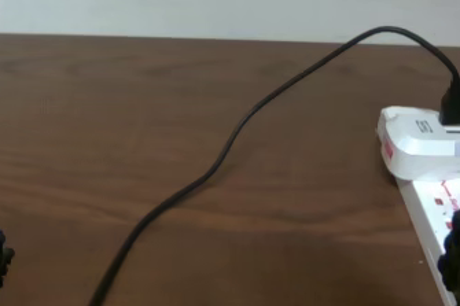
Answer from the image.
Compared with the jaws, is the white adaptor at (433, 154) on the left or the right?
Right.
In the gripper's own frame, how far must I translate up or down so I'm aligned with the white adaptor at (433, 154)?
Down 9.5 cm.
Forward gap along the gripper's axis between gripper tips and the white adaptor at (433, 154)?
19.8 cm.
